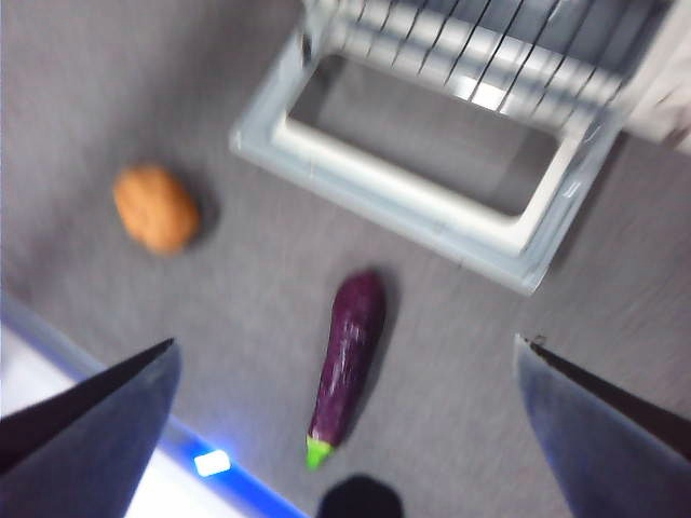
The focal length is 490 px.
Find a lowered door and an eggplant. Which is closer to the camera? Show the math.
Lowered door: at (432, 162), depth ≈ 44.3 cm
Eggplant: at (346, 366), depth ≈ 39.3 cm
Depths: 39.3 < 44.3
Closer to the camera: eggplant
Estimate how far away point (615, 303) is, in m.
0.387
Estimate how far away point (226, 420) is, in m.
0.439
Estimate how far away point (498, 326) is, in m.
0.404
